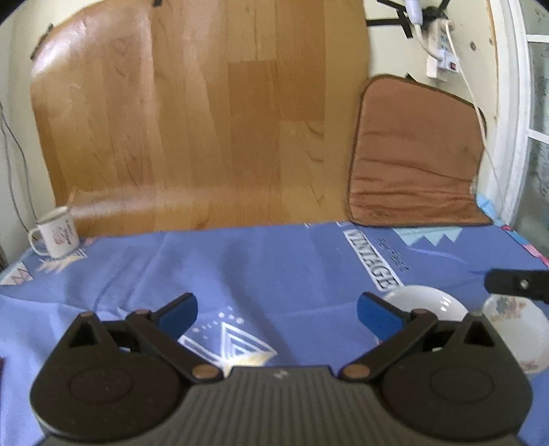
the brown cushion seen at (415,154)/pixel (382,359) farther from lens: The brown cushion seen at (415,154)
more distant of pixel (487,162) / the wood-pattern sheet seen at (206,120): Pixel (487,162)
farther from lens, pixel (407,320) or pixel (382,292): Pixel (382,292)
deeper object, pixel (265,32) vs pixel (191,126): Pixel (191,126)
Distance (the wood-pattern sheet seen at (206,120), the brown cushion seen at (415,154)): 43cm
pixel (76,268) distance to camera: 33cm
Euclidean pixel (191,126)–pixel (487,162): 73cm
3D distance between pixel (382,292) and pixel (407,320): 21cm
